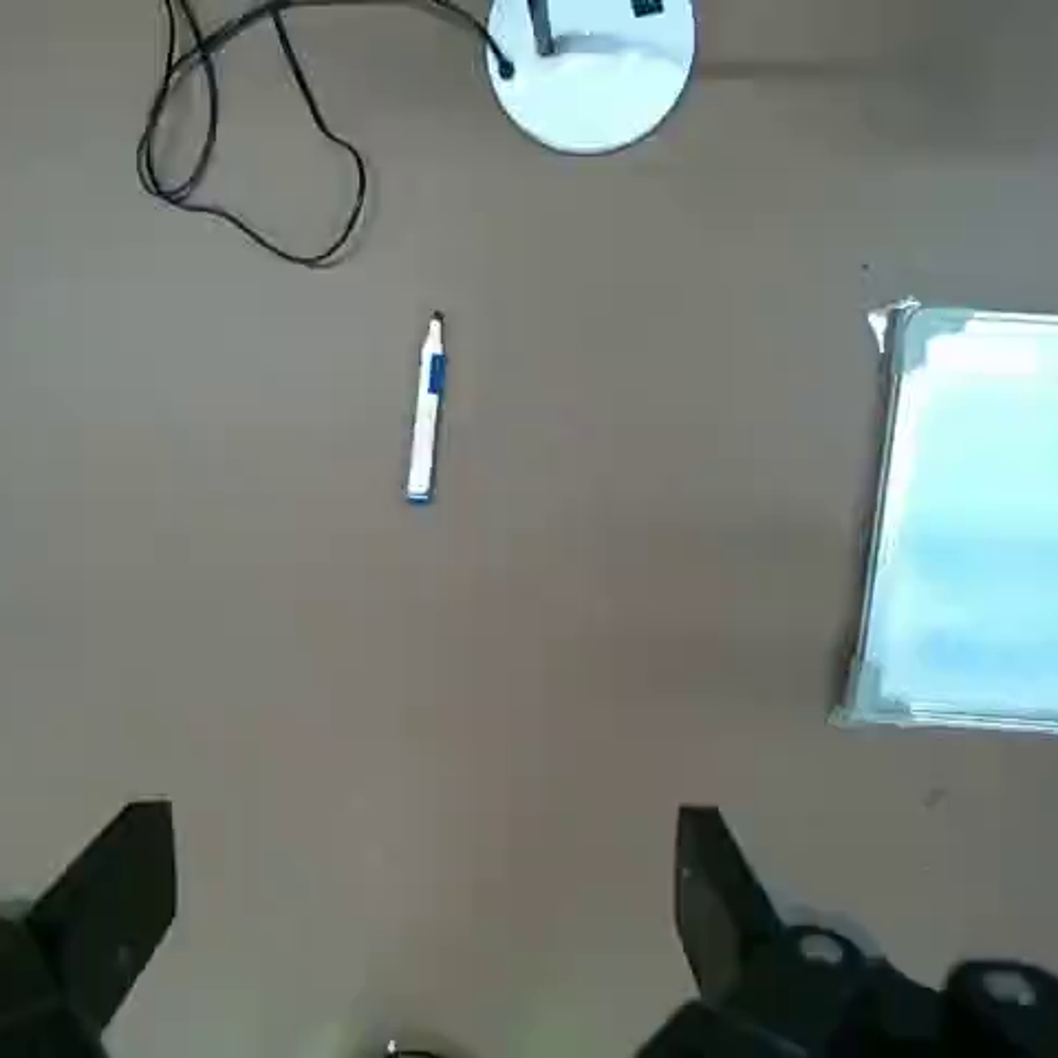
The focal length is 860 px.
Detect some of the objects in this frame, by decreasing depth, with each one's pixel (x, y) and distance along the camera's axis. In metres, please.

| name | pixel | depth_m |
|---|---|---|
| white and blue marker | [419, 486] | 0.620 |
| black cable | [188, 47] | 0.595 |
| white round base | [618, 69] | 0.574 |

